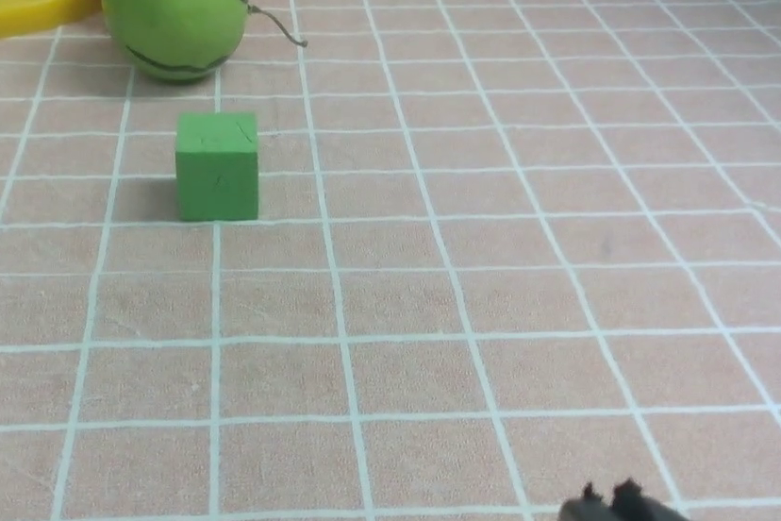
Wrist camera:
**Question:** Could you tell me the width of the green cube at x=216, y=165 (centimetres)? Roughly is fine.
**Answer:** 4 cm

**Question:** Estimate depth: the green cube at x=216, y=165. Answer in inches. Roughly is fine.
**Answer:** 15 in

